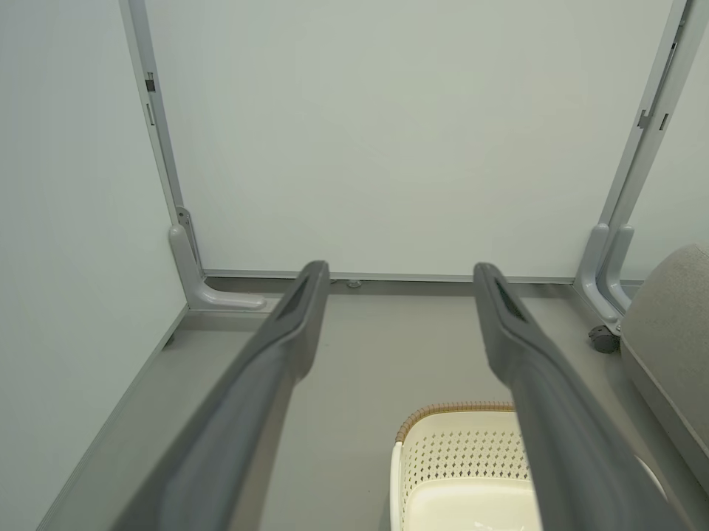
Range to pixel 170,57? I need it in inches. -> 25.7 in
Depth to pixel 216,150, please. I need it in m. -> 0.740 m
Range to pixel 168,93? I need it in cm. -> 68.5 cm
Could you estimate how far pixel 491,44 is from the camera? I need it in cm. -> 62.6 cm
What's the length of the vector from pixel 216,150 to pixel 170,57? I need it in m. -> 0.174 m
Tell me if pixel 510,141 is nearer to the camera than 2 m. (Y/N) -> Y
